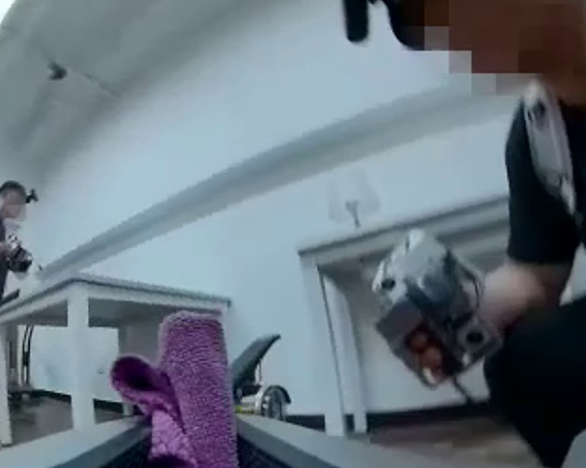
Query: which is deeper the spot at (70, 98) or the cloth near (196, 452)
Result: spot at (70, 98)
Query: which is deeper the spot at (376, 237) or the spot at (188, 155)
Result: spot at (188, 155)
Query: Tell me how far into the scene the spot at (98, 279) sits, measured from the camera. Answer in m. Just the number.
Result: 0.75
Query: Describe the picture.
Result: In a white-walled room with tables, a purple cloth is in the foreground, a person on the right holds a grey device, and another person stands at the far left.
Query: Camera-to-spot at (106, 275) range in m? Just the number.
Result: 1.98
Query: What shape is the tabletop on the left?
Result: The tabletop on the left looks flat and rectangular.
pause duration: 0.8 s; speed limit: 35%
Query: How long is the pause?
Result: 0.8 s
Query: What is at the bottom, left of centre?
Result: A purple cloth
